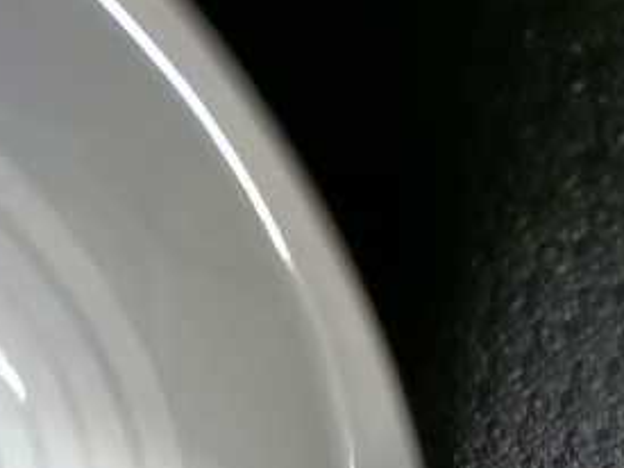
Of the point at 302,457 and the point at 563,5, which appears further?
the point at 302,457

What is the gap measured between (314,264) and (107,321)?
0.029 m

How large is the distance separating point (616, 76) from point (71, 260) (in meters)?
0.065

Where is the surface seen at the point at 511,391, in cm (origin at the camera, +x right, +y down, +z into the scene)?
(2.4, 1.9, 8.4)

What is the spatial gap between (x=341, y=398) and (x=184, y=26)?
0.146 feet

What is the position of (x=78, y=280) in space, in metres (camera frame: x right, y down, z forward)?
(-0.028, 0.006, 0.093)

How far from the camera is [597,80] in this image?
0.070 metres

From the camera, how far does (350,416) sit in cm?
8.7

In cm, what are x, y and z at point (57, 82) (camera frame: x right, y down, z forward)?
(-2.7, -1.6, 8.5)

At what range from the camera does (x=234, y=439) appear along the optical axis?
9.4cm

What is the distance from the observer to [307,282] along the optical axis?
0.083 metres

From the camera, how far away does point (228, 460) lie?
9.6 cm

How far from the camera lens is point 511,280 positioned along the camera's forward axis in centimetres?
7.9

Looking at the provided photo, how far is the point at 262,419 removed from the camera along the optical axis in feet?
0.300

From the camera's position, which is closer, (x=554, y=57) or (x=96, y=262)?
(x=554, y=57)

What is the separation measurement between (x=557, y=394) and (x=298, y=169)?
3.9cm

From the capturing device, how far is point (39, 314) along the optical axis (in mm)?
97

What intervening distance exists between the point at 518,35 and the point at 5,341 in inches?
2.91

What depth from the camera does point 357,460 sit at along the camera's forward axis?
0.291 ft

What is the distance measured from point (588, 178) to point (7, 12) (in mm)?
64
